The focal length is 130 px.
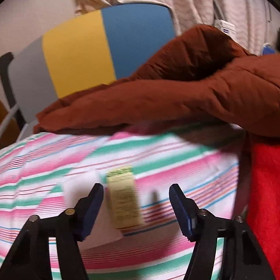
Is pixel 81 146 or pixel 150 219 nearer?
pixel 150 219

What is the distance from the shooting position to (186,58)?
0.662 ft

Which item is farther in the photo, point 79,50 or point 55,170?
point 79,50

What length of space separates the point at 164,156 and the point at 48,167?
0.614 feet

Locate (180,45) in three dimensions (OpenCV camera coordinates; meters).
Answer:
(0.076, -0.178, 0.192)

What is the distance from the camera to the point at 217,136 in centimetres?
18.8

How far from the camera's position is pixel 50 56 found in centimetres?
49.2

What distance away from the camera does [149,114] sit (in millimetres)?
158

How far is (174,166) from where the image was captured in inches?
6.47

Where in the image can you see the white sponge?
(80, 187)

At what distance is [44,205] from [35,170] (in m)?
0.08

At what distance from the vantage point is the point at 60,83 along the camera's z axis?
60.2cm

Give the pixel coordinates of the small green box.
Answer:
(124,198)

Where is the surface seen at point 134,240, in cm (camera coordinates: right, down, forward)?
(-0.5, 10.5, 11.0)

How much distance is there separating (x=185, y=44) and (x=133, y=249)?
0.31m

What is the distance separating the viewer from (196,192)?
0.455ft

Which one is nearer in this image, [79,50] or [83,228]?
[83,228]

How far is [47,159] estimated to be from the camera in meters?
0.19

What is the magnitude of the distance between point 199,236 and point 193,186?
10.0 cm
